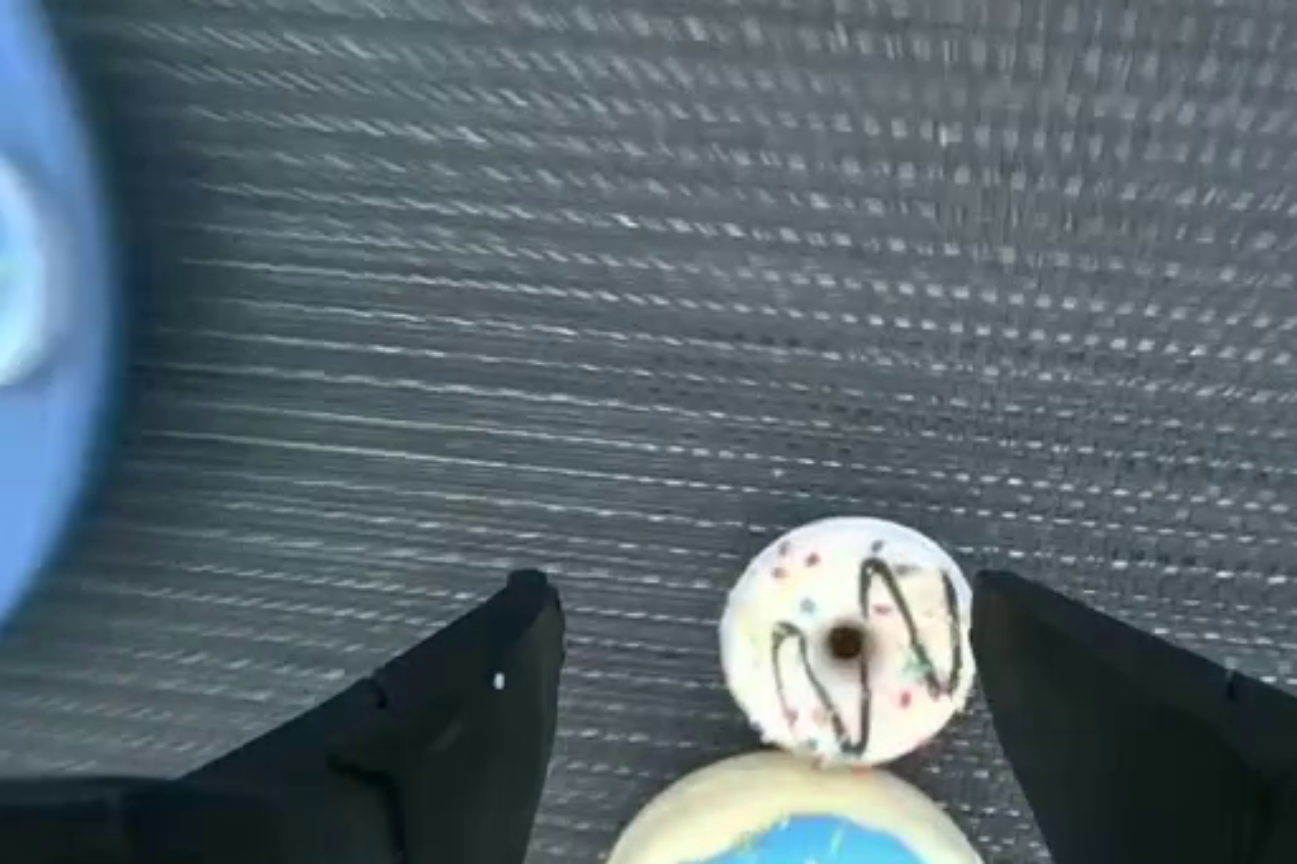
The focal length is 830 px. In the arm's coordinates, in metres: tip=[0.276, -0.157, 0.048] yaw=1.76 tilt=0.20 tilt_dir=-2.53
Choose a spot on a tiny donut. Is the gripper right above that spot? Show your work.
Tiny donut: pixel (852, 642)
Spot straight below the gripper: (766, 503)
Offset right in the picture ≈ 0.017 m
Offset up in the picture ≈ -0.024 m
Picture right, in the arm's axes = (cos(yaw), sin(yaw)) = (cos(1.76), sin(1.76)) = (-0.188, 0.982)
Picture up, in the arm's axes = (-sin(yaw), cos(yaw)) = (-0.982, -0.188)
Move = offset right × picture right + offset up × picture up = 0.017 × (-0.188, 0.982) + (-0.024) × (-0.982, -0.188) = (0.020, 0.021) m
Target = tip + move = (0.276, -0.157) + (0.020, 0.021) = (0.296, -0.136) m
Distance to move = √(0.020² + 0.021²) = 0.029 m
Lined up (within 0.02 m)? 0.029 ≥ 0.02, so no
